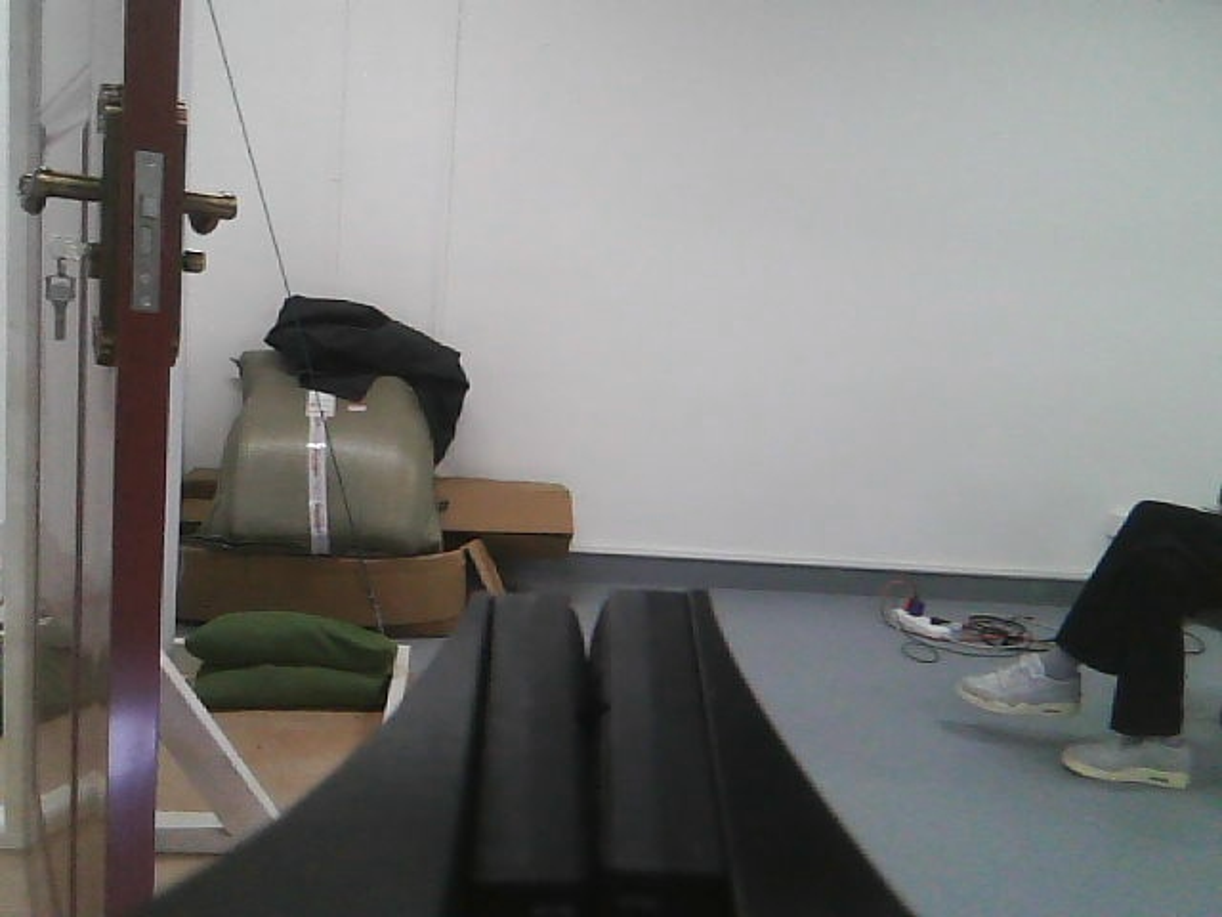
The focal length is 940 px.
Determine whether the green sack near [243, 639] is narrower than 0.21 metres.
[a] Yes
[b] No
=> [a] Yes
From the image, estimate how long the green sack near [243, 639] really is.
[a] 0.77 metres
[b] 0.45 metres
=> [b] 0.45 metres
